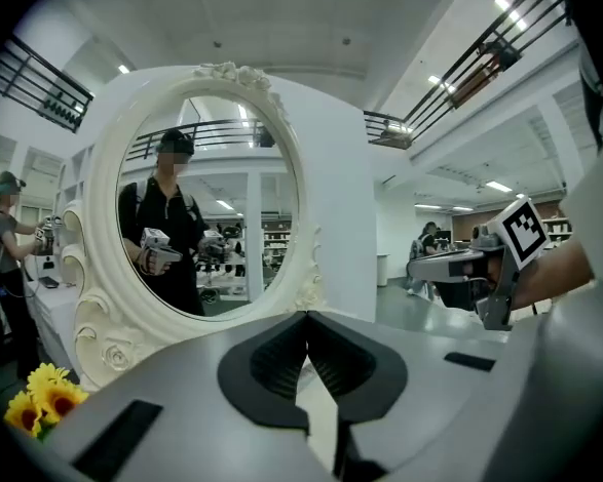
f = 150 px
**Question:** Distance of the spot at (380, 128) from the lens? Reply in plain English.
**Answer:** From where the picture was taken, the spot at (380, 128) is about 9 feet away.

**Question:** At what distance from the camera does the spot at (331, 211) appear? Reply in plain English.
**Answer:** The spot at (331, 211) appears at a camera distance of 3 feet.

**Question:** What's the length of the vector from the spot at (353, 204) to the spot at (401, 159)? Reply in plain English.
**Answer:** From the spot at (353, 204) to the spot at (401, 159) it is 9 feet.

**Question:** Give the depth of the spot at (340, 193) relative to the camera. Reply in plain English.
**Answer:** Measured from the camera, the spot at (340, 193) is 3 feet away.

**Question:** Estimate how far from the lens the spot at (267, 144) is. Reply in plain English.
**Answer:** By my estimate, the spot at (267, 144) is 10 feet from the camera.

